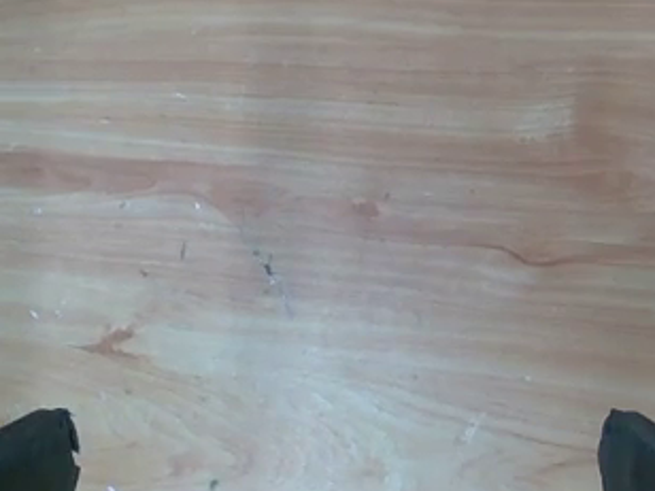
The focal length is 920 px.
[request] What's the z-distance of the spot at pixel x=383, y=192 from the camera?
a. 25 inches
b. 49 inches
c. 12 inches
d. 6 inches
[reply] c
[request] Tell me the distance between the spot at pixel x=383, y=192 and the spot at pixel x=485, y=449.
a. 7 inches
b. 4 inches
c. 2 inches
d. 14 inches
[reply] b
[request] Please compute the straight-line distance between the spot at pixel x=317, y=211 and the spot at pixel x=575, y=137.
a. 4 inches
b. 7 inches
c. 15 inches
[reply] a
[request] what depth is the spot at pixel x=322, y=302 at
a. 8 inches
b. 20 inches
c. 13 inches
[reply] c
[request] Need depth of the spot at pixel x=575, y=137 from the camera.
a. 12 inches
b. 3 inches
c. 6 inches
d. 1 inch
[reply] a
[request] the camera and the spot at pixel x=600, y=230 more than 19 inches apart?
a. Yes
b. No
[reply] b
